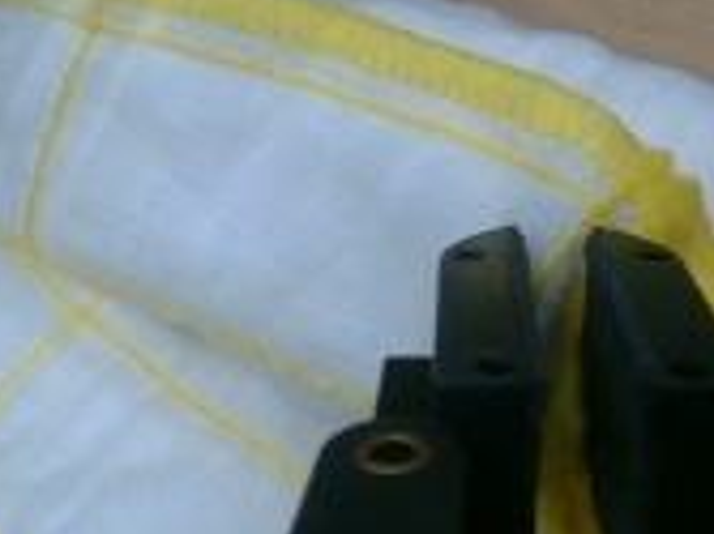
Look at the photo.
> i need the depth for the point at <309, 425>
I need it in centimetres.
12.0 centimetres
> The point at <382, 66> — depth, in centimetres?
11.3 centimetres
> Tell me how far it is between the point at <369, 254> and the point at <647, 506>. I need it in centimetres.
4.4 centimetres
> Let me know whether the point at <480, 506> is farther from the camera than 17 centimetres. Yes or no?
no
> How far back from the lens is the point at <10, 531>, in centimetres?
14.7 centimetres
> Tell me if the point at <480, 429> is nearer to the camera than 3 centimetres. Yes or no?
no
